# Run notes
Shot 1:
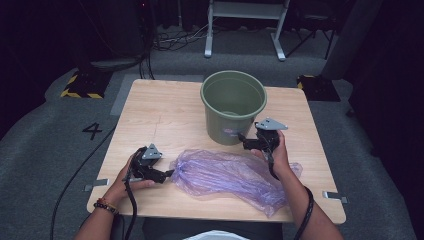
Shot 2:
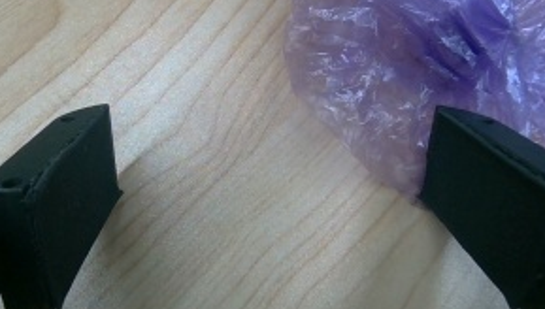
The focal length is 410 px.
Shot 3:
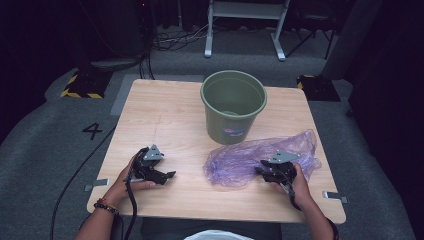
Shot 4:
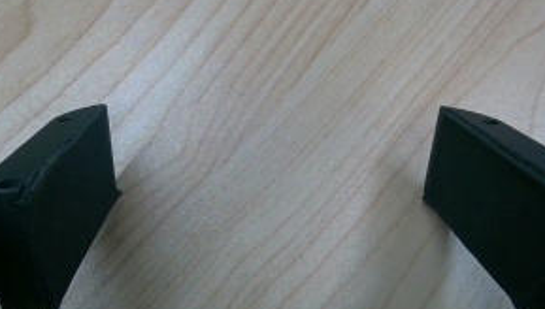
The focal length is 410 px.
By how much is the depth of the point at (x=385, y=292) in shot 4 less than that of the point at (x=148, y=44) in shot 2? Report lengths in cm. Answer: 2.1 cm
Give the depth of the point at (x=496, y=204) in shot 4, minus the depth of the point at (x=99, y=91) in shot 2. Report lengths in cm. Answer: -3.7 cm
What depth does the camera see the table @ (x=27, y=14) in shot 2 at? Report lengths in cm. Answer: 12.2 cm
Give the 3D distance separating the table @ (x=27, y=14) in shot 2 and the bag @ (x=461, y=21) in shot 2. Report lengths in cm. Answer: 12.9 cm
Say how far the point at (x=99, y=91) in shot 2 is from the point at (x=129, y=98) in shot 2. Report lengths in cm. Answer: 0.9 cm
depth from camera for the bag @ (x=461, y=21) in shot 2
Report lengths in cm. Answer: 10.9 cm
